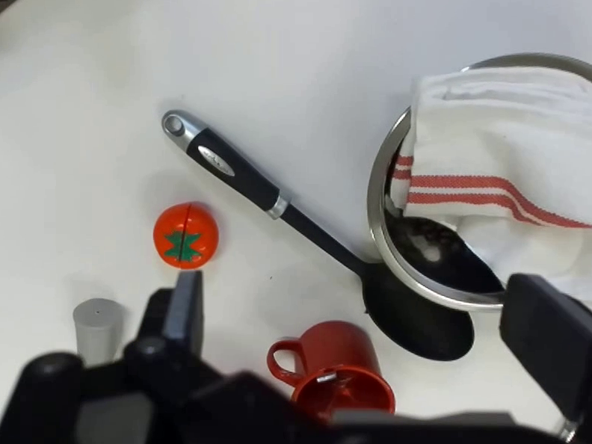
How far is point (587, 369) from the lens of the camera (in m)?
0.131

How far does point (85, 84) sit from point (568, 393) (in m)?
0.434

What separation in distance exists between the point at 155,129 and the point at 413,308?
28.3 cm

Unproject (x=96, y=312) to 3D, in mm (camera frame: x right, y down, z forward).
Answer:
(-199, 90, 529)

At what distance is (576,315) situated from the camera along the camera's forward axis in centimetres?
13.9

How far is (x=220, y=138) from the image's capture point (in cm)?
46.5

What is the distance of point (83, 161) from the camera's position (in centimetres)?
48.6

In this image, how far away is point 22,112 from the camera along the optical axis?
1.531 feet

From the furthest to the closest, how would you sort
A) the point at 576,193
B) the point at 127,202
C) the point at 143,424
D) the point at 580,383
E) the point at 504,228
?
the point at 127,202
the point at 504,228
the point at 576,193
the point at 580,383
the point at 143,424

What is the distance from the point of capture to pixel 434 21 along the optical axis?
0.440 meters

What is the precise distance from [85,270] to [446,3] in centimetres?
40.1

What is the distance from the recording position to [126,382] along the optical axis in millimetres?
107

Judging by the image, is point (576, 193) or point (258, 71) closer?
point (576, 193)

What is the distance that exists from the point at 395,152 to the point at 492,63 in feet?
0.277

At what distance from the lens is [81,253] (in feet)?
1.713

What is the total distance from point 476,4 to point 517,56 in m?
0.080

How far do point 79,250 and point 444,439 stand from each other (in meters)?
0.488

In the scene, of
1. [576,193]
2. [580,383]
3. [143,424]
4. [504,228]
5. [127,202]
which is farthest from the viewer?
[127,202]

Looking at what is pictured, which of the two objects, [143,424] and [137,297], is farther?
[137,297]

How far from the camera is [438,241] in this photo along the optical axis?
1.564 feet

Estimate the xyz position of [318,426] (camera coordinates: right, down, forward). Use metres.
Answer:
(0.003, 0.032, 0.087)

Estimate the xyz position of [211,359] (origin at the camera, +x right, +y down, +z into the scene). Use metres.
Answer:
(-0.091, 0.147, 0.575)
